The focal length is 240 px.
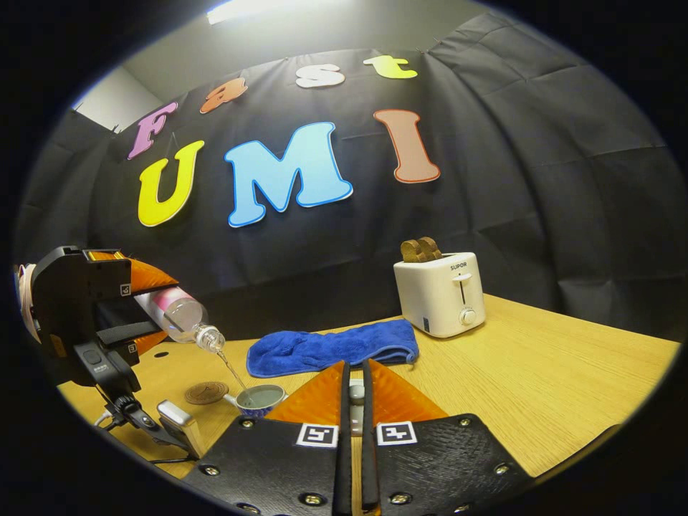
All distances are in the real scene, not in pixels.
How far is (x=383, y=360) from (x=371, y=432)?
0.297 meters

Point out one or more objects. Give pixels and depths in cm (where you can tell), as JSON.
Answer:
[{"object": "white toaster", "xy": [443, 293], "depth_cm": 36.3}, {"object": "teapot", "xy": [260, 397], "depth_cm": 19.3}, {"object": "bottle", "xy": [181, 314]}]

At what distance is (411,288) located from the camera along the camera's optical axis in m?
0.464

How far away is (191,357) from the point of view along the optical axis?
0.482 m

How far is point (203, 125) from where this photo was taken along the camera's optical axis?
64.9 centimetres

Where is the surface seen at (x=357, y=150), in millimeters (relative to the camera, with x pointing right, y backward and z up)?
(37, -625, 369)

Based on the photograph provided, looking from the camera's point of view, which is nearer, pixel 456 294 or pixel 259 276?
pixel 456 294

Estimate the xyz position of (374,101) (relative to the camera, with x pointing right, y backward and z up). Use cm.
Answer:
(10.1, -64.6, 65.0)

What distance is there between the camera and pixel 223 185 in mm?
621

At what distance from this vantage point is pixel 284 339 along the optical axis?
1.486ft

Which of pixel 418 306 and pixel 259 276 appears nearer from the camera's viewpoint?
pixel 418 306

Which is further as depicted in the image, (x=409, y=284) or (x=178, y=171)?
(x=178, y=171)

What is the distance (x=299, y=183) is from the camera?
0.614m

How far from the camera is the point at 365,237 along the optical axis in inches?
24.05

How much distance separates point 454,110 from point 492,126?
0.569 feet

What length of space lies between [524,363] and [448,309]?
7.08 inches

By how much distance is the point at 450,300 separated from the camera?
0.359 meters

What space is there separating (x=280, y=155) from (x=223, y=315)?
0.587 m
